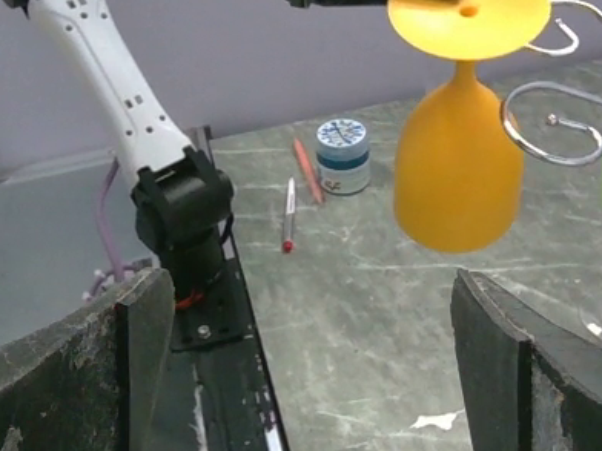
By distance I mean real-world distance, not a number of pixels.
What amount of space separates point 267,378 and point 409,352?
132 millimetres

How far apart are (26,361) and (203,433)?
20.10 inches

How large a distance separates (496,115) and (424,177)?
0.174 feet

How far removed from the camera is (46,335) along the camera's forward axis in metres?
0.104

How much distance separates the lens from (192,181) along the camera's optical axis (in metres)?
0.616

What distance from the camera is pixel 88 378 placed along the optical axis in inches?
3.92

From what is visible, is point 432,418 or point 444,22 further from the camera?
point 432,418

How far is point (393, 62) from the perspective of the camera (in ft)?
3.075

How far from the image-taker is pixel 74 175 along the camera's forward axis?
881 mm

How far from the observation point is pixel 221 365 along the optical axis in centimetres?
62.9

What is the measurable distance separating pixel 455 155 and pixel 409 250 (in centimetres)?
36.6

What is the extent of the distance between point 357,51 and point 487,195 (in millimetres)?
582

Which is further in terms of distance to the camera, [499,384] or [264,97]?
[264,97]

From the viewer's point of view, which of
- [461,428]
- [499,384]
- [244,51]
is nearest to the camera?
[499,384]

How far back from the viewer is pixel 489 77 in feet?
3.250

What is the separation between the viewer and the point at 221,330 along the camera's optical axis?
25.72 inches

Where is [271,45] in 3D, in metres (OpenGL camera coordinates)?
(-0.038, 0.241, -0.881)

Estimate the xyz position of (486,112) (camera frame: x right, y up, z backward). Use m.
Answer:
(0.102, 0.062, -0.357)

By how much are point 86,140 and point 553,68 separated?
2.263 ft

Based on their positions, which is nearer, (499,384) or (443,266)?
(499,384)

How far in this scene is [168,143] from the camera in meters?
0.616

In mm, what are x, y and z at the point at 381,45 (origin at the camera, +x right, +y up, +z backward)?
(114, 253, -917)

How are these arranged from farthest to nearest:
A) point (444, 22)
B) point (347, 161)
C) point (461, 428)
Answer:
point (347, 161), point (461, 428), point (444, 22)
